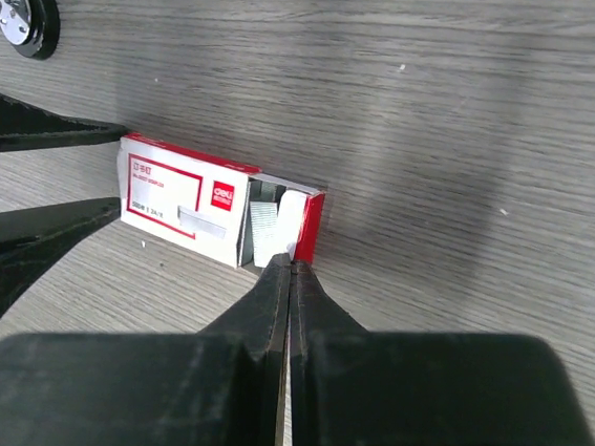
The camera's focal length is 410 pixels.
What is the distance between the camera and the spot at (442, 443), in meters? Approximately 0.029m
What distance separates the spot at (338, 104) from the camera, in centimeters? Approximately 13.8cm
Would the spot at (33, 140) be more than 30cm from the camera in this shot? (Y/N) N
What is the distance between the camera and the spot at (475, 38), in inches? Approximately 4.5in
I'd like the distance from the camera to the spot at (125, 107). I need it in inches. Approximately 7.4in
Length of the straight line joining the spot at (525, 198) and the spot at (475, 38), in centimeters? Approximately 4.8cm
